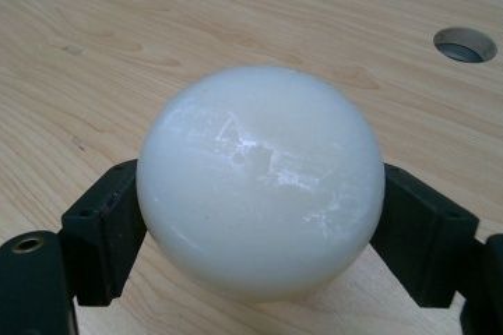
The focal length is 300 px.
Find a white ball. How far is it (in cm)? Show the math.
Location: (261, 166)
Endpoints: (153, 235), (369, 127)
Span in the image = √((369 - 153)² + (235 - 127)²) = 241 px
True span ≈ 6.1 cm
Distance from the camera = focal length × true span / span in the image = 300 × 6.1 / 241 = 7.6 cm
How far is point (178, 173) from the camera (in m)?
0.072
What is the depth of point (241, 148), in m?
0.072
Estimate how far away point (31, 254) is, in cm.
6.1
